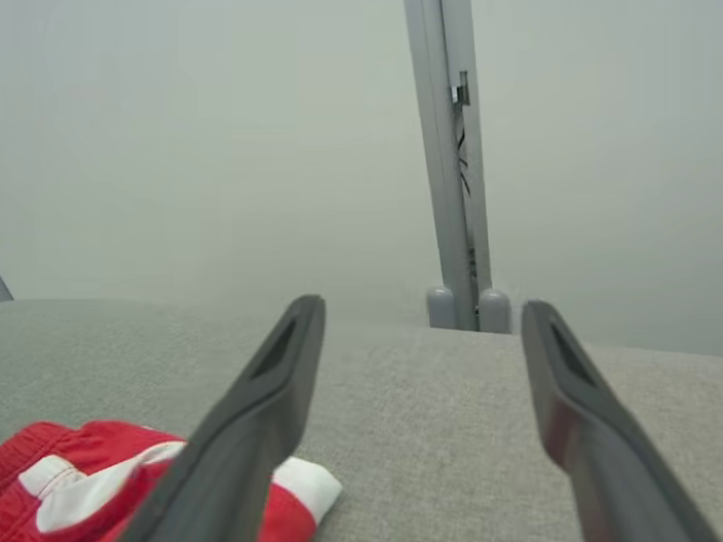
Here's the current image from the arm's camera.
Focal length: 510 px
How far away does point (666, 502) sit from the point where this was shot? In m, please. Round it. About 0.06 metres from the camera.
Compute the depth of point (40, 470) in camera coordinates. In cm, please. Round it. 22 centimetres.
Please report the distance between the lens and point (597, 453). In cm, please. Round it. Point (597, 453) sits about 7 centimetres away.
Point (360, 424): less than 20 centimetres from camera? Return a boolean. False
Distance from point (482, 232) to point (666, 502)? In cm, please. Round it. I get 54 centimetres.
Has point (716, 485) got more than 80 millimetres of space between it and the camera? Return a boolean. True
